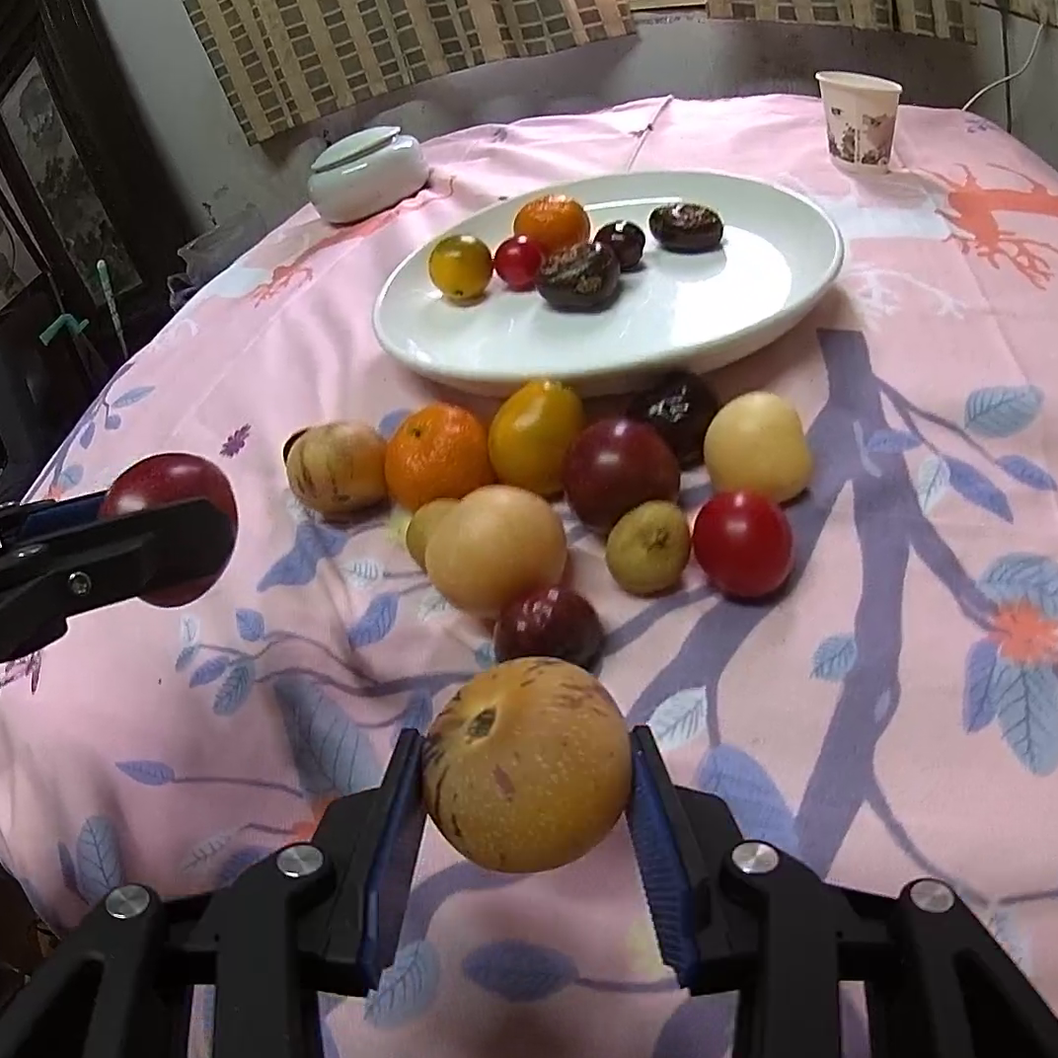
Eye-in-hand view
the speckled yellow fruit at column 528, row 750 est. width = 3.7 cm
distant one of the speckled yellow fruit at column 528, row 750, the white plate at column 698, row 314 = the white plate
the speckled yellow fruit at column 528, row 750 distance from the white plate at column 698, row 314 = 24.9 cm
